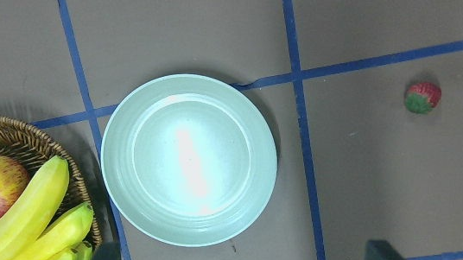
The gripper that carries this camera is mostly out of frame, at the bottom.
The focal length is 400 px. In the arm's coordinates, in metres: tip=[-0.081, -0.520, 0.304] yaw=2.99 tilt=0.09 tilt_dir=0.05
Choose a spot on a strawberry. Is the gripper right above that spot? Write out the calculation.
Strawberry: at (422, 99)
Going straight down, the gripper lands at: (253, 127)
Error right in the image ≈ 0.166 m
Error up in the image ≈ 0.029 m
Image right, in the arm's axes = (cos(yaw), sin(yaw)) = (cos(2.99), sin(2.99)) = (-0.989, 0.151)
Image up, in the arm's axes = (-sin(yaw), cos(yaw)) = (-0.151, -0.989)
Move = error right · image right + error up · image up = 0.166 · (-0.989, 0.151) + 0.029 · (-0.151, -0.989) = (-0.169, -0.004) m
Target = tip + move = (-0.081, -0.520) + (-0.169, -0.004) = (-0.250, -0.524) m
Distance to move = √((-0.169)² + (-0.004)²) = 0.169 m
Lined up (within 0.02 m)? 0.169 ≥ 0.02, so no
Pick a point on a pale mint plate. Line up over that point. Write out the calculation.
Pale mint plate: at (190, 161)
Going straight down, the gripper lands at: (253, 127)
Error right in the image ≈ -0.073 m
Error up in the image ≈ -0.040 m
Image right, in the arm's axes = (cos(yaw), sin(yaw)) = (cos(2.99), sin(2.99)) = (-0.989, 0.151)
Image up, in the arm's axes = (-sin(yaw), cos(yaw)) = (-0.151, -0.989)
Move = error right · image right + error up · image up = -0.073 · (-0.989, 0.151) + (-0.040) · (-0.151, -0.989) = (0.078, 0.029) m
Target = tip + move = (-0.081, -0.520) + (0.078, 0.029) = (-0.003, -0.491) m
Distance to move = √(0.078² + 0.029²) = 0.083 m
Lined up to begin with (within 0.02 m)? 0.083 ≥ 0.02, so no
